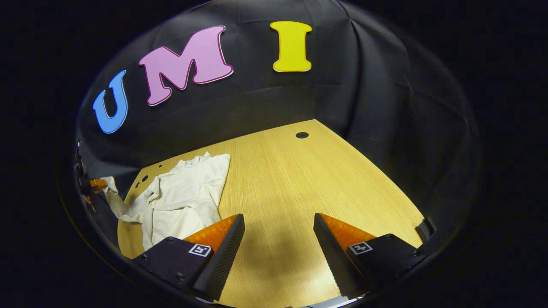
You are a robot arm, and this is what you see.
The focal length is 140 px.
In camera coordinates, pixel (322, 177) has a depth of 35.2 cm.
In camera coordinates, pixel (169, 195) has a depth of 36.9 cm.
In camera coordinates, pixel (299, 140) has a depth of 52.7 cm.
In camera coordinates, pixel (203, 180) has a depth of 41.1 cm.
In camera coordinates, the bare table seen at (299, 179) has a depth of 36.1 cm.
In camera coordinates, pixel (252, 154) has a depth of 50.5 cm.
